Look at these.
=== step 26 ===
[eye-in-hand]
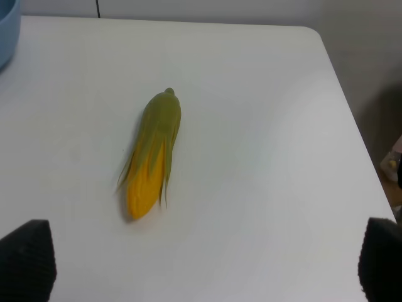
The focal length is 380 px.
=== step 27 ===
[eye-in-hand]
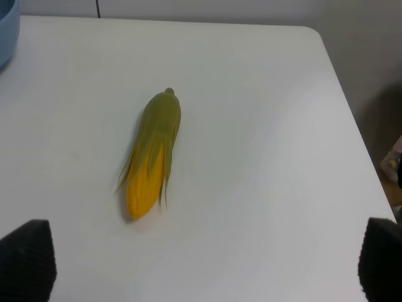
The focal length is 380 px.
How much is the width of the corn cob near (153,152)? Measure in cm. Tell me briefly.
Close to 4.8 cm.
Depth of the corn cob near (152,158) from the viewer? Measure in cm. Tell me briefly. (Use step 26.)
About 41.5 cm.
